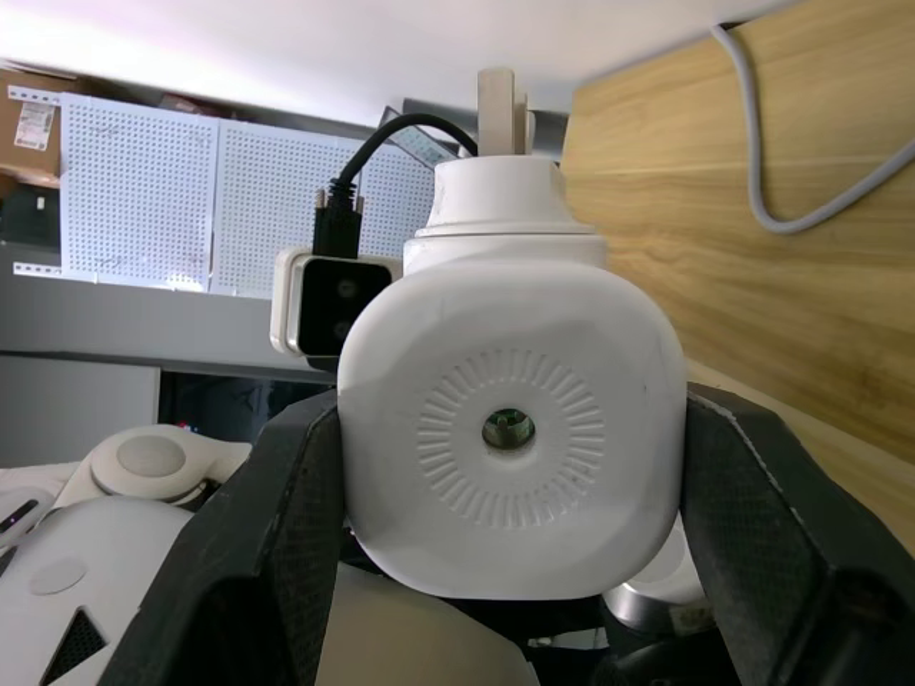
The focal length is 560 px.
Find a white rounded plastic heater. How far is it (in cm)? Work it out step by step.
Position in the image: (512, 379)
Opposite edges: (511, 156), (511, 598)
Size in the image = 598 - 156 = 442 px
True size ≈ 7.4 cm
Depth = focal length * true size / size in the image = 560 * 7.4 / 442 = 9.4 cm
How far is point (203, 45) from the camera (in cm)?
79.4
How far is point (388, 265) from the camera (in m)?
0.229
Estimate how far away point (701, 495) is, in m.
0.086
